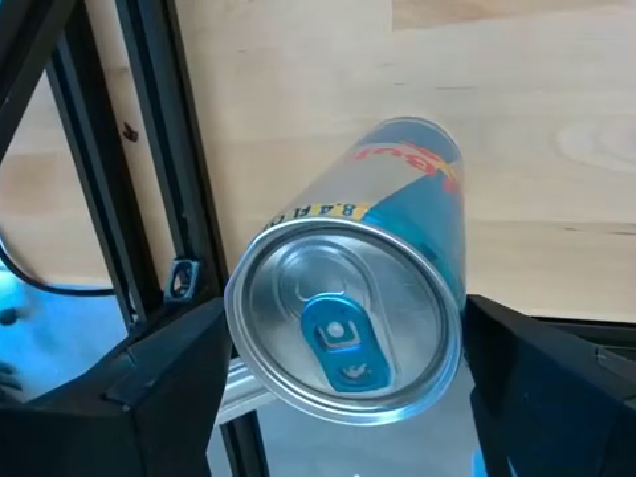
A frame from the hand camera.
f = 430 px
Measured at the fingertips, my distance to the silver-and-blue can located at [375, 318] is 1.3 cm.
